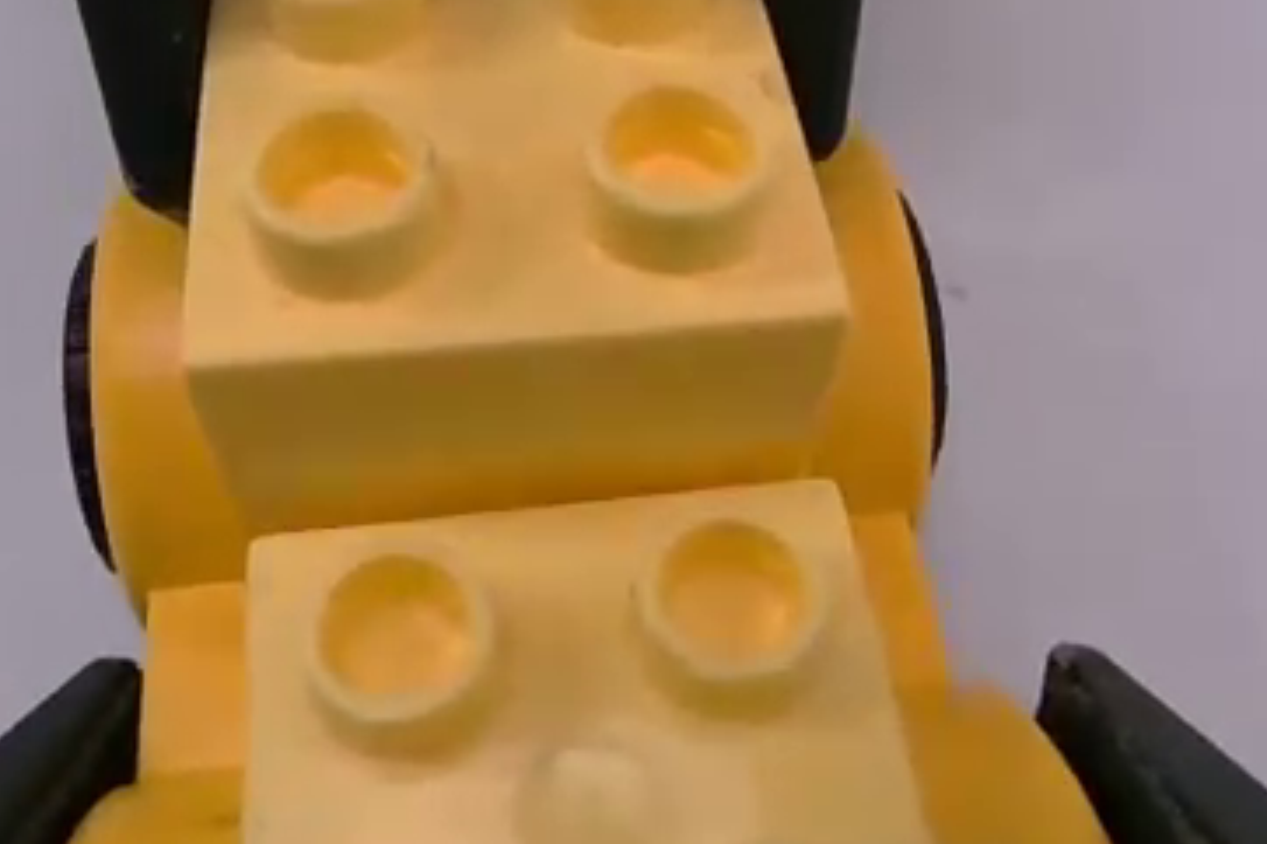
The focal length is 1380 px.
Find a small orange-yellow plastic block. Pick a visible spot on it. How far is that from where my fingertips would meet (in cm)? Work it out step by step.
Where the fingertips would meet: at (595, 736), depth ~ 9.5 cm
Small orange-yellow plastic block: at (586, 793), depth ~ 6.2 cm
Ahead = object depth - fingertip depth = 6.2 - 9.5 = -3.3 cm
Right of the fingertips ~ -0.1 cm
Down from the fingertips ~ -1.0 cm
Distance = sqrt(ahead**2 + right**2 + down**2) = sqrt((-3.3)**2 + (-0.1)**2 + (-1.0)**2) = 3.4 cm
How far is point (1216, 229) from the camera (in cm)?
13.6
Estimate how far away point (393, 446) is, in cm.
7.1
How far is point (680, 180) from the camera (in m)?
0.07
